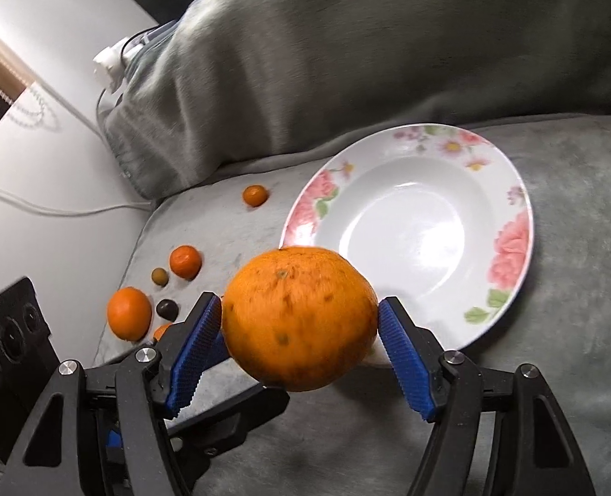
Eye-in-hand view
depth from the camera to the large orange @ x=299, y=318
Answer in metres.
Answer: 0.103 metres
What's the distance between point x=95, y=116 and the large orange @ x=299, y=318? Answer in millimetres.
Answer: 561 millimetres
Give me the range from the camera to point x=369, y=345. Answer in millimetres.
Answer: 116 millimetres
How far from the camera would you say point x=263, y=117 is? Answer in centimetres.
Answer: 29.1 centimetres
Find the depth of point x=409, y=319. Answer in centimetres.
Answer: 9.8 centimetres
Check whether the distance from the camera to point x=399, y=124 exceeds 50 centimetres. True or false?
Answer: False
